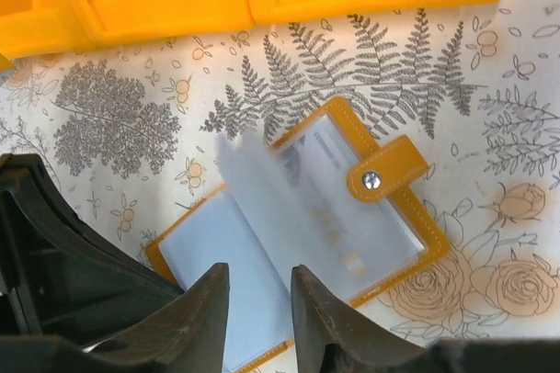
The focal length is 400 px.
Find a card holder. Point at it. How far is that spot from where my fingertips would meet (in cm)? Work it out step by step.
Where the fingertips would meet: pixel (259, 274), depth: about 14.9 cm
Card holder: pixel (315, 206), depth: about 21.7 cm
Ahead = object depth - fingertip depth = 21.7 - 14.9 = 6.8 cm
Right of the fingertips: about 3.1 cm
Down from the fingertips: about -2.9 cm
Distance = sqrt(ahead^2 + right^2 + down^2) = sqrt(6.8^2 + 3.1^2 + (-2.9)^2) = 8.0 cm
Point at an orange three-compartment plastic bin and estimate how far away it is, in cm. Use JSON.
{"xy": [28, 27], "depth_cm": 27.6}
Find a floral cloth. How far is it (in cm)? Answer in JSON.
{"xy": [508, 82], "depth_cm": 19.1}
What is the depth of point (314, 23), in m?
0.234
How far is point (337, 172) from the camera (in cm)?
21.3
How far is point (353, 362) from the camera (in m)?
0.057
